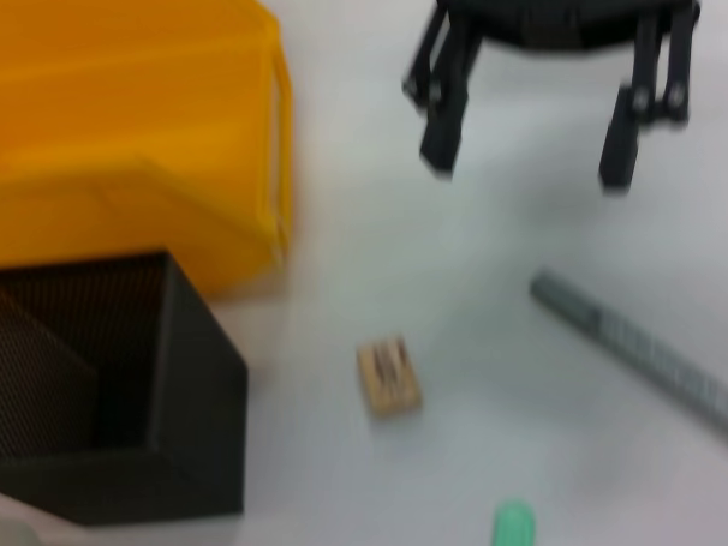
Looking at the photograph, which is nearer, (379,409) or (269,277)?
(379,409)

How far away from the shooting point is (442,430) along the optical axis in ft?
1.011

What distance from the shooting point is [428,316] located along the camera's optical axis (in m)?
0.335

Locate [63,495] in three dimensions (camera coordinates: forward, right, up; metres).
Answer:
(0.254, -0.104, -0.077)

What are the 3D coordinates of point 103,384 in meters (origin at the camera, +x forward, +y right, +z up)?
(0.334, -0.118, -0.051)

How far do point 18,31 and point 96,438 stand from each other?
207 millimetres

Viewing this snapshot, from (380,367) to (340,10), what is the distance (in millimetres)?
243

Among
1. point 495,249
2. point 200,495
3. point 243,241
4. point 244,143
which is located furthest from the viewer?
point 244,143

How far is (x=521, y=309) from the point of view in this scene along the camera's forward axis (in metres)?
0.330

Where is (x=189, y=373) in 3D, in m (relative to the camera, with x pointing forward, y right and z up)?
(0.253, -0.060, -0.035)

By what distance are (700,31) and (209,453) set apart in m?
0.334

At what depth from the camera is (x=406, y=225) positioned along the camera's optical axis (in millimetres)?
361

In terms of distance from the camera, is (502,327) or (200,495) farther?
(502,327)

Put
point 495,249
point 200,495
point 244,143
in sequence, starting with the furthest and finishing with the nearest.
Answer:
point 244,143, point 495,249, point 200,495

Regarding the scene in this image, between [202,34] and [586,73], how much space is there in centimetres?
20.2

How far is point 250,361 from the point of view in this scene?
336mm

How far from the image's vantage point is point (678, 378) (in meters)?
0.298

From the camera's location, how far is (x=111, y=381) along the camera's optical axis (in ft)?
1.095

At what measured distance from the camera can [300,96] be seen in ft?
1.363

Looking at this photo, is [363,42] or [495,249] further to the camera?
[363,42]

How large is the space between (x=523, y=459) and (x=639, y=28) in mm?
169

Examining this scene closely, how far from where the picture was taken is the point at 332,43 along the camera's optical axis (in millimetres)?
434

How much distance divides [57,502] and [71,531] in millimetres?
54
